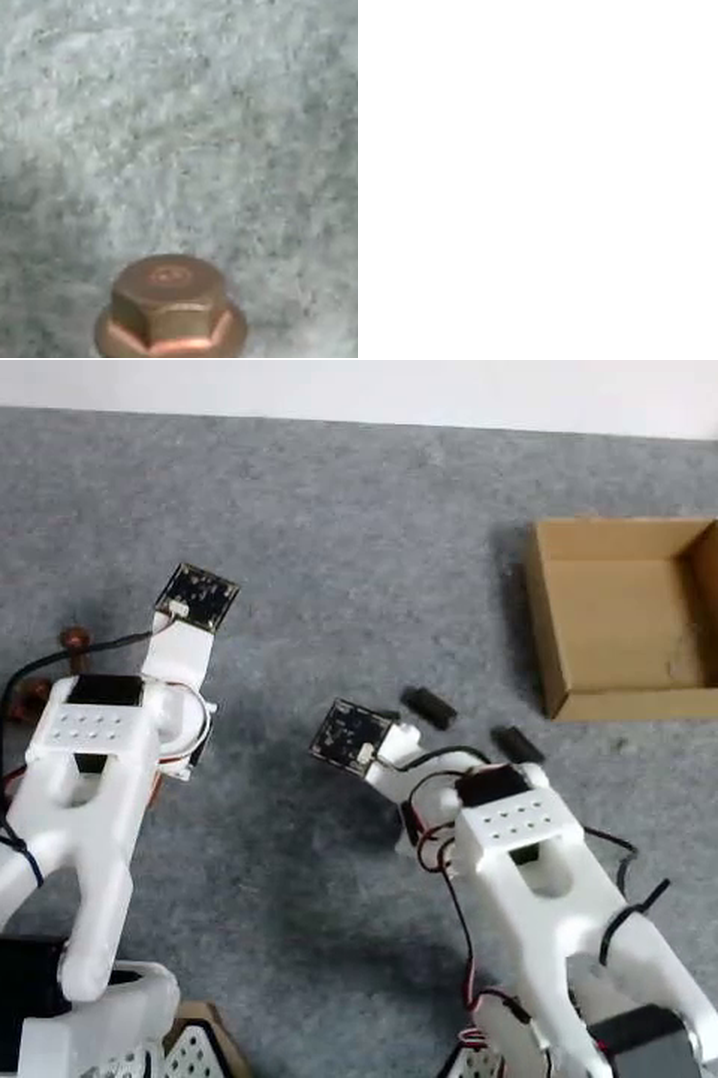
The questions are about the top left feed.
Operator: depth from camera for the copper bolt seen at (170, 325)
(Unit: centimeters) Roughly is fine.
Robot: 10cm
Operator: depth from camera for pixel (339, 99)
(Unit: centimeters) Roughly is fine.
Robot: 15cm
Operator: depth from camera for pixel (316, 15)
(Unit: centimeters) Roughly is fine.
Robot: 15cm
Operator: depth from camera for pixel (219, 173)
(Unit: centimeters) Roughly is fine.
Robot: 15cm
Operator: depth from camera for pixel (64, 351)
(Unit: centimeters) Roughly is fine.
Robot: 16cm
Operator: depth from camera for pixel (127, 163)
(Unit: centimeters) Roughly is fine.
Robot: 15cm
